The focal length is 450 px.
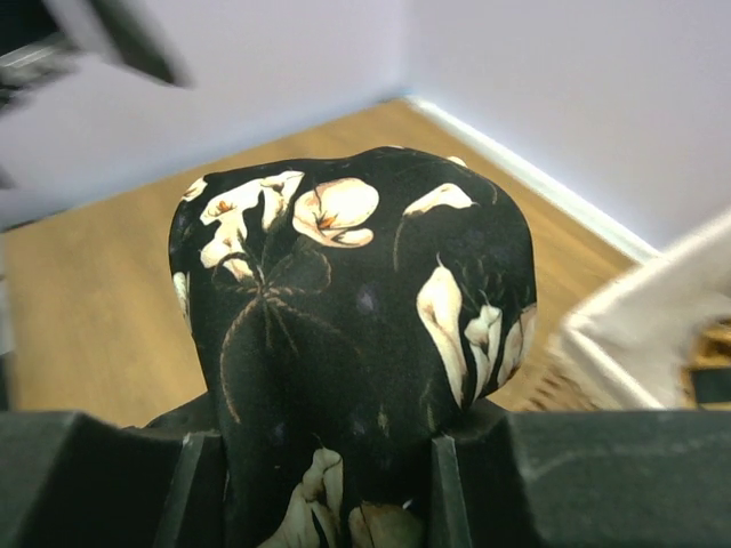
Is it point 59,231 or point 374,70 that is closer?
point 59,231

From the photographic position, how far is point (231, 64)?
0.70 meters

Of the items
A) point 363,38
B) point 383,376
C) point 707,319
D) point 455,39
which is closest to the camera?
point 383,376

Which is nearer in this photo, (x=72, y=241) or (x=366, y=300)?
(x=366, y=300)

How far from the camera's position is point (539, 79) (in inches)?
25.25

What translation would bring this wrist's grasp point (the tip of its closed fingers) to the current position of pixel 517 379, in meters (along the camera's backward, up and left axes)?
(-0.319, -0.088, -0.162)

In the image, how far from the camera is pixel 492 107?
29.15 inches

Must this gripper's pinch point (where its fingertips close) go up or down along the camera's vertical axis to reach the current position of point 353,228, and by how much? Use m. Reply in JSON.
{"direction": "up", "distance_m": 0.027}

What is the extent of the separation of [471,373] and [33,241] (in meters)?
0.73

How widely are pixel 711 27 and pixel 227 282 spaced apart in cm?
58.7

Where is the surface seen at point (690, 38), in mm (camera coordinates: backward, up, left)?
(-467, 251, -339)

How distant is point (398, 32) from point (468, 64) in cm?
18.0

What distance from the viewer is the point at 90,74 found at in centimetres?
60.8

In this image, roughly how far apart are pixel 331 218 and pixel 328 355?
0.02 m

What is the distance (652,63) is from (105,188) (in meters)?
0.78

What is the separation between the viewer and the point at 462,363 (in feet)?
0.23

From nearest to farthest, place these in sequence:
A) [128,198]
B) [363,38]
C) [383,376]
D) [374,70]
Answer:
[383,376]
[128,198]
[363,38]
[374,70]

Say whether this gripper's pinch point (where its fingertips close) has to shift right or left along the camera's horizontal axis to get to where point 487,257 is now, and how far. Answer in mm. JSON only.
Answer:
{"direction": "right", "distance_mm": 25}

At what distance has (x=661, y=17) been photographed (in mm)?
481

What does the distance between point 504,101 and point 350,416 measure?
2.459 ft

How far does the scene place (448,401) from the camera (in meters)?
0.07

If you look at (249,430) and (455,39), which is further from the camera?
(455,39)

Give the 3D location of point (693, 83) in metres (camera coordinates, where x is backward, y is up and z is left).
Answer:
(-0.481, 0.209, -0.353)

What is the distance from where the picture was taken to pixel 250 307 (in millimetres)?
65

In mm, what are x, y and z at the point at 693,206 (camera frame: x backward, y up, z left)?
(-534, 85, -392)

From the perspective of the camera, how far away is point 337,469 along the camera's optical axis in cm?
6.5

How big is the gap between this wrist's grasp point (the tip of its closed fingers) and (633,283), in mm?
260
